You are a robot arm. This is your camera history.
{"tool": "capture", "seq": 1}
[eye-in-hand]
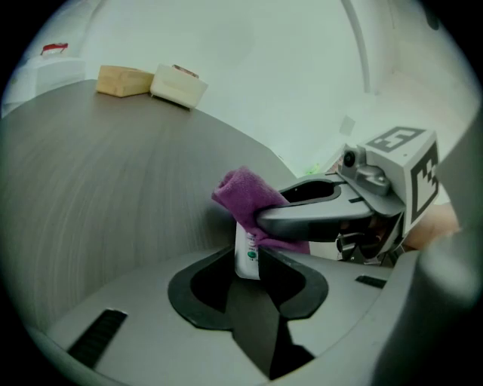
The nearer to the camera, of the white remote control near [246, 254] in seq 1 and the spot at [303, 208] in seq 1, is the spot at [303, 208] in seq 1.
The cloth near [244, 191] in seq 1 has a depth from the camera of 97 mm.
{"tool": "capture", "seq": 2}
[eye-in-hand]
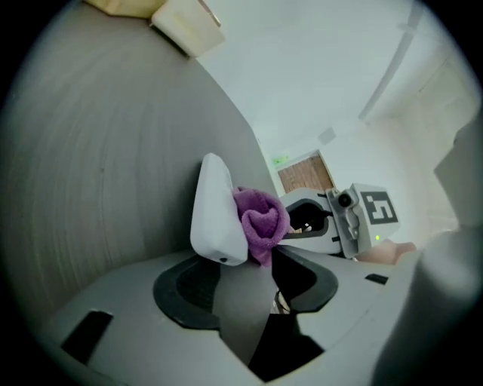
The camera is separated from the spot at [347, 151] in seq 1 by 98 mm.
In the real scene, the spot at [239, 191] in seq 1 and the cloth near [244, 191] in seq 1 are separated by 5 mm, point to point.
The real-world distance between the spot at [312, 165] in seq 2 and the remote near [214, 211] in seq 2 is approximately 1833 mm.
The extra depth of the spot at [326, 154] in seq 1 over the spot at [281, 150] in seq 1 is 232 mm.
